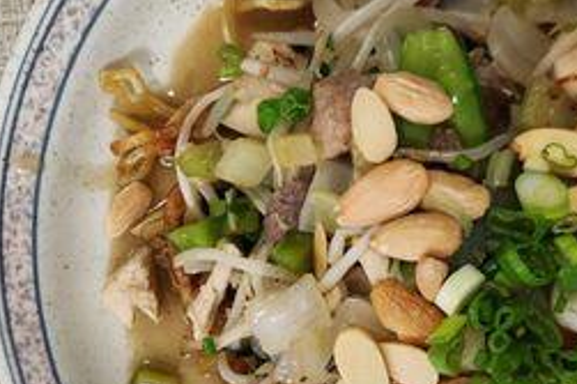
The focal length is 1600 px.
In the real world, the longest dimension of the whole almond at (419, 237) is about 23 millimetres.
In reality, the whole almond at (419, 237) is 11 millimetres wide.
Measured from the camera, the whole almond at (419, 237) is 406 millimetres away.
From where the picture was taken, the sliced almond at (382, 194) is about 407 millimetres away.
